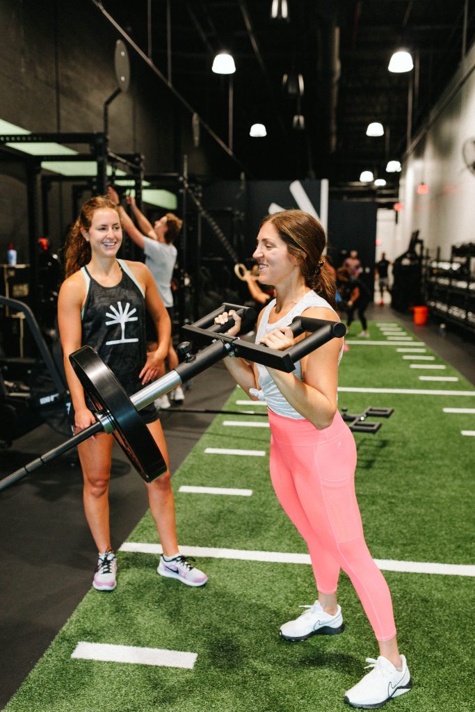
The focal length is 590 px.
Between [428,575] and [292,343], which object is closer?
[292,343]

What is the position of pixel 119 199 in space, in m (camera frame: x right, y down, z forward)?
(-1.00, -1.32, 4.97)

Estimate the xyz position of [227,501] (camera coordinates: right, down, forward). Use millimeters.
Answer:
(-54, 802, 3232)

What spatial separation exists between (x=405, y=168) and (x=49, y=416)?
63.4 ft

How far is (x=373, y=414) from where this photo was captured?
429 centimetres

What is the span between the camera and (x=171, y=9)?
931 centimetres

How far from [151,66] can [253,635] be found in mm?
7684

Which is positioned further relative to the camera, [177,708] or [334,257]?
[334,257]

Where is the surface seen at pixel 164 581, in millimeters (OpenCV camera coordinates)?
(-301, 931, 2424)

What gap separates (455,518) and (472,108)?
29.5 ft

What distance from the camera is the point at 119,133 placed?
8.82m

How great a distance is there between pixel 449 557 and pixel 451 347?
661 cm

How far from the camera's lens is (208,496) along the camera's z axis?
10.8 feet

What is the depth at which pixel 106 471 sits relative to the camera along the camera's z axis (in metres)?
2.25

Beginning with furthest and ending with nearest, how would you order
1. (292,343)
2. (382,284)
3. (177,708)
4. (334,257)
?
(382,284) → (334,257) → (177,708) → (292,343)

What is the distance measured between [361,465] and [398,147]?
1999 cm

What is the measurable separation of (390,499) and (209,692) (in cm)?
175

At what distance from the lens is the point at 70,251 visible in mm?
2326

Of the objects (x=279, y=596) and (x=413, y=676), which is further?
(x=279, y=596)

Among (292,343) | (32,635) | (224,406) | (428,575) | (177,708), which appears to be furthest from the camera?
(224,406)

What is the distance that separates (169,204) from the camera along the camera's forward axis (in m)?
12.6

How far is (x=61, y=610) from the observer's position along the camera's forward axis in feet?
7.34

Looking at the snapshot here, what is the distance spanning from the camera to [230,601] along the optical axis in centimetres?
228
